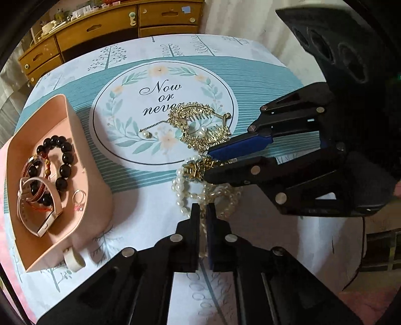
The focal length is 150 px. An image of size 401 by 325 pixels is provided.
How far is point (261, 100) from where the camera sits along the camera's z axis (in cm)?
21.4

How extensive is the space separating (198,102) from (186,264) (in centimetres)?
18.2

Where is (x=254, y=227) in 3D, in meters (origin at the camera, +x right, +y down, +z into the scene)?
(0.056, 0.059, 0.143)

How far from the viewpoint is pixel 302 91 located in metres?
0.10

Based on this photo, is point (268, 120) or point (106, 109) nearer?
point (268, 120)

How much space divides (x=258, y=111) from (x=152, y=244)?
0.701 ft

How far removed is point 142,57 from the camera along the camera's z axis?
217mm

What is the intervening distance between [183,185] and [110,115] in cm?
13.0

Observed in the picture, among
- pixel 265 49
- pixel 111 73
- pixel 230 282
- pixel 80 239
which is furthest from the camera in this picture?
pixel 265 49

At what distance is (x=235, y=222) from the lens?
0.466 ft

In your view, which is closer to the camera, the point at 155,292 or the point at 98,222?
the point at 155,292

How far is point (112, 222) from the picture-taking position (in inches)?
4.88

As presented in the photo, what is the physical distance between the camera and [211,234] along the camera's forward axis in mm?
87

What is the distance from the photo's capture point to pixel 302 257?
0.14 metres

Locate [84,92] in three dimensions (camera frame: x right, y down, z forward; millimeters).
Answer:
(-184, -123, 173)

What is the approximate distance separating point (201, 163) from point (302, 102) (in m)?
0.11

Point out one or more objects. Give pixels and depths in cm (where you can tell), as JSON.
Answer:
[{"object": "ring", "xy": [79, 196]}, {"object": "watch", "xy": [37, 212]}, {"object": "box", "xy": [82, 160], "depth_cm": 9.9}, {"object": "pearls", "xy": [181, 188], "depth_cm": 14.1}, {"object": "counter", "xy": [150, 219], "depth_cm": 13.1}, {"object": "dark bead bracelet", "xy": [65, 159]}]

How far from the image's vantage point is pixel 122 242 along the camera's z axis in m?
0.12
